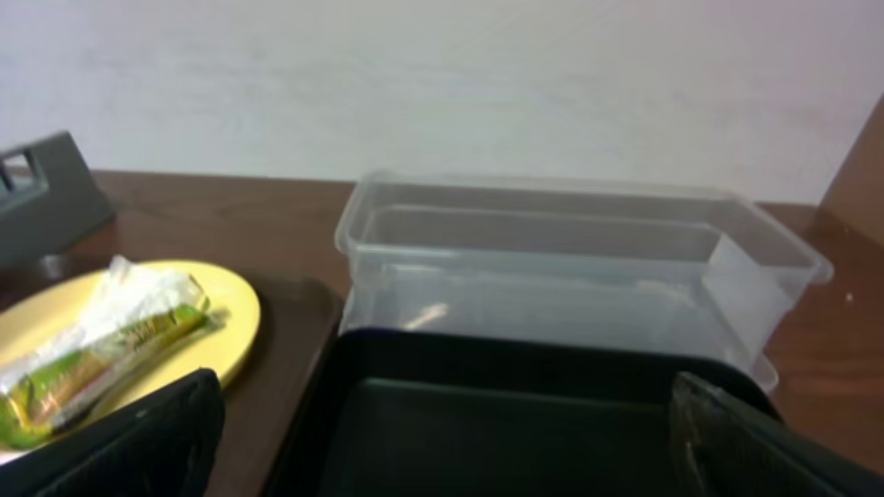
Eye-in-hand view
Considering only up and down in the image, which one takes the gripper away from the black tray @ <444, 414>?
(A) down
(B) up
(B)
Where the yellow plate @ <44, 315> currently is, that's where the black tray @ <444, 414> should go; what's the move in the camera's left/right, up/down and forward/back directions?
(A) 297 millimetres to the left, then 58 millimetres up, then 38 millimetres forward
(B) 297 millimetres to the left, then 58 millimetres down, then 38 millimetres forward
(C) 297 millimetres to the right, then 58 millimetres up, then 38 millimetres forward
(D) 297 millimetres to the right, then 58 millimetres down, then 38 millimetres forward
(A)
